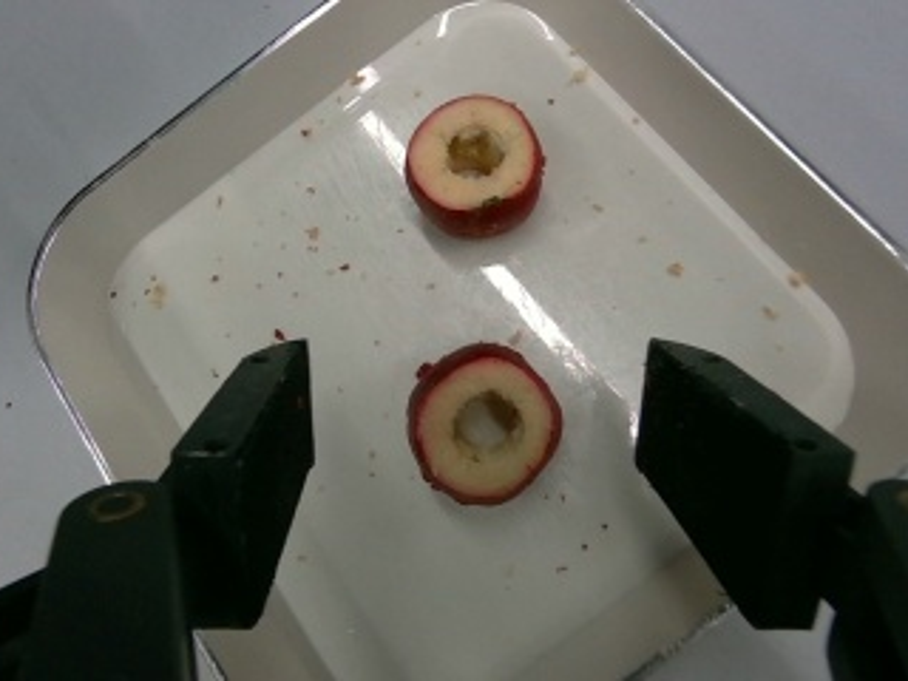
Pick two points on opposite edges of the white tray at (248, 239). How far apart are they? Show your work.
Physical span ~ 14.9 cm
Edge pixels: (255, 62), (693, 631)
Span in pixels = sqrt((693 - 255)**2 + (631 - 62)**2) = 718 px
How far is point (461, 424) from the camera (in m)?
0.12
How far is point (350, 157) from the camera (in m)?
0.15
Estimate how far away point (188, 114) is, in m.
0.14
